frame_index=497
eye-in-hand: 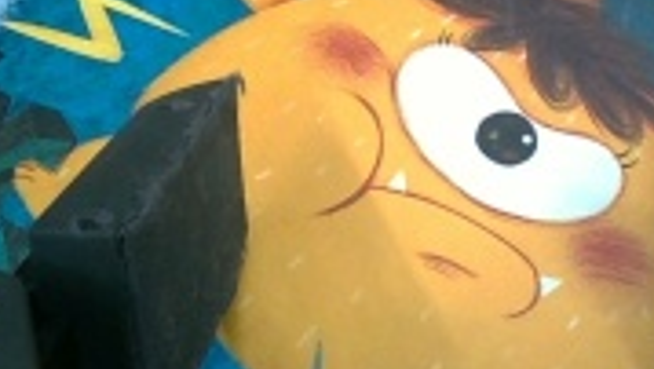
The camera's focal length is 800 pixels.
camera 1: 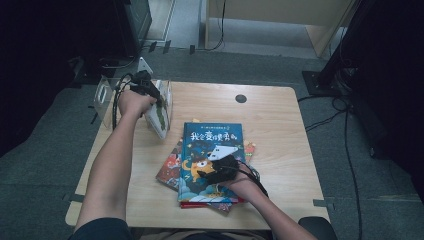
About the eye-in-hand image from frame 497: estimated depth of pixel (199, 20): 12.4 cm.
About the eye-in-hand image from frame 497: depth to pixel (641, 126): 10.8 cm.
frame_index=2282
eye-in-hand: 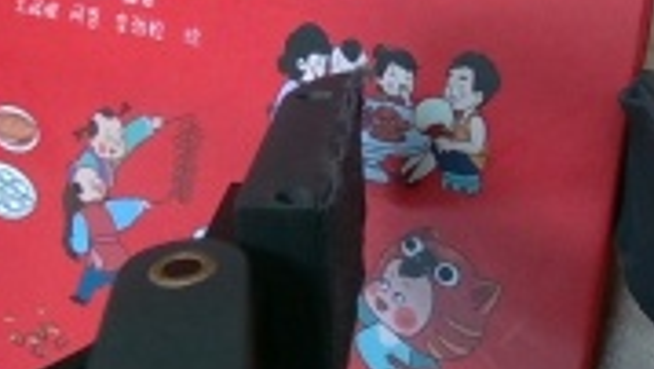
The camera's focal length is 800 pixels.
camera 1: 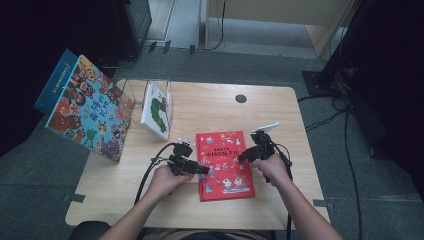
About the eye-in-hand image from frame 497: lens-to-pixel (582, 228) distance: 10.4 cm.
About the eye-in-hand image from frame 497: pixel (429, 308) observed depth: 10.2 cm.
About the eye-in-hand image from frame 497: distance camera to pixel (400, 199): 10.8 cm.
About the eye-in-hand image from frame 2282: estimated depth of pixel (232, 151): 12.0 cm.
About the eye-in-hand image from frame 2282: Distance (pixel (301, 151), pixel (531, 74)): 3.2 cm.
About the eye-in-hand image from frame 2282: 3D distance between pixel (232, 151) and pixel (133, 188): 2.3 cm.
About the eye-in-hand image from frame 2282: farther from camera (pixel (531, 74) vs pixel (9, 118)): Pixel (9, 118).
